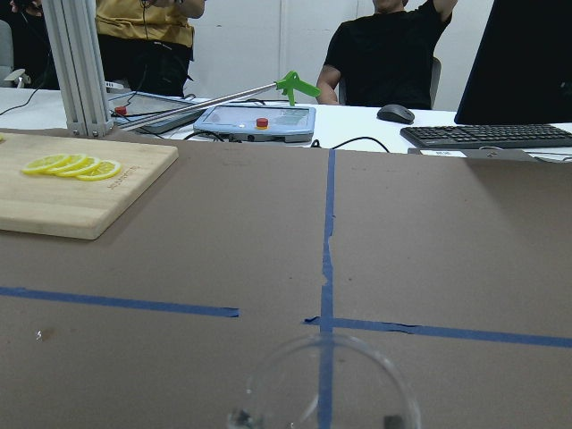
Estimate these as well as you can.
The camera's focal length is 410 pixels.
<question>From the viewpoint of this shot, is the surface at column 63, row 359 under 0.4 m away?</question>
<answer>Yep.</answer>
<question>Is the separation between the surface at column 283, row 46 and the camera under 3 m?</question>
<answer>Yep.</answer>
<question>distance camera the surface at column 500, row 121
In metres, please. Answer in a sentence.</question>
<answer>I'd say 0.712 m.</answer>
<question>How far away does the surface at column 492, row 385 sit from the point where this was shot? In metres, please. Tell me briefly.</question>
<answer>0.284 m from the camera.</answer>
<question>Estimate the true distance between the surface at column 283, row 46 and the surface at column 63, row 359. In metres, please. Tell me briefly.</question>
<answer>About 2.369 m apart.</answer>
<question>How far is the surface at column 500, row 121 from the surface at column 492, row 385? In metres, please. Tell me briefly.</question>
<answer>Close to 0.558 m.</answer>
<question>Which is at less depth: the surface at column 274, row 276 or the surface at column 535, row 92? Answer in a sentence.</question>
<answer>The surface at column 274, row 276 is in front.</answer>
